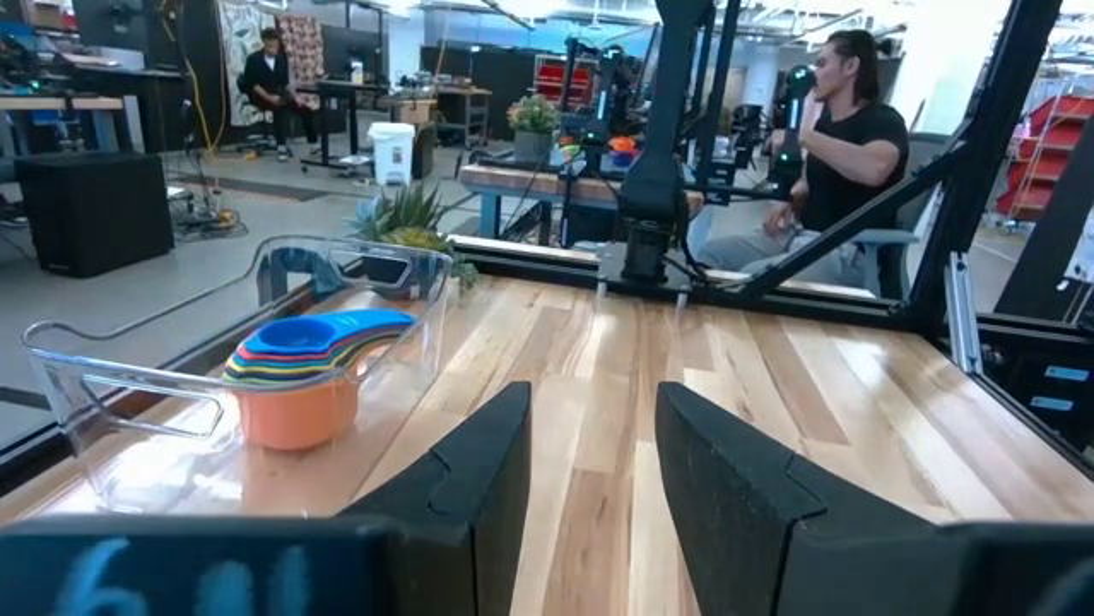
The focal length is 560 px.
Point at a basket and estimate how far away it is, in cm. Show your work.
Pixel: (245, 481)
Opposite edges: (38, 375), (435, 375)
Span in the image = 435 - 38 = 397 px
Real span ≈ 27.3 cm
Depth = focal length · real span / span in the image = 560 · 27.3 / 397 = 38.5 cm
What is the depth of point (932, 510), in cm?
38.5
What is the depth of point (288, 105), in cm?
422.7
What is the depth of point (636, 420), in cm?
46.6
